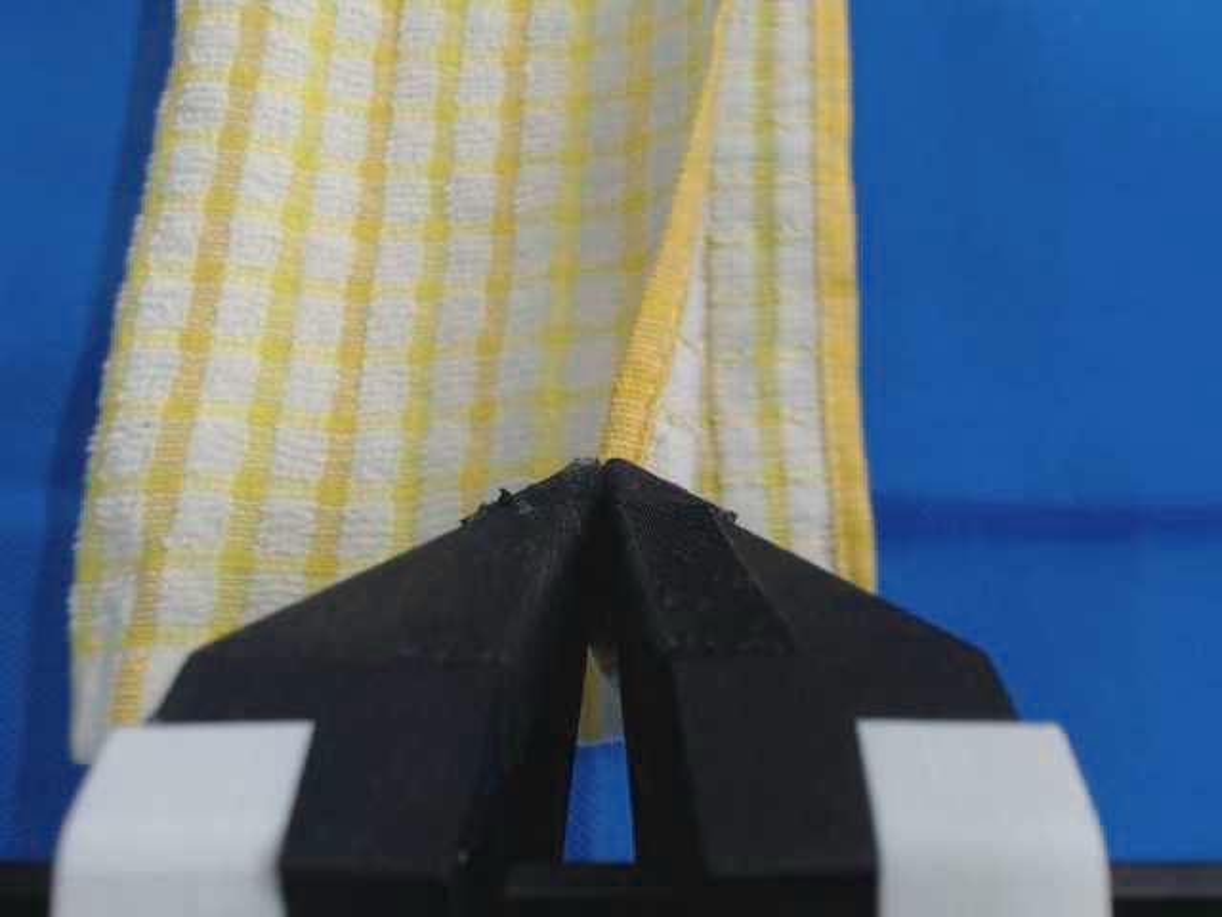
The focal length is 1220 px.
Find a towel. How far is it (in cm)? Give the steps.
Position in the image: (461, 247)
Edges: (105, 380), (856, 380)
Size in the image = 856 - 105 = 751 px
Real size ≈ 13.0 cm
Depth = focal length × real size / size in the image = 1220 × 13.0 / 751 = 21.1 cm
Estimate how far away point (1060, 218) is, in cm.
25.9
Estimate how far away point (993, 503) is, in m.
0.233
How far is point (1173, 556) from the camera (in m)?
0.235
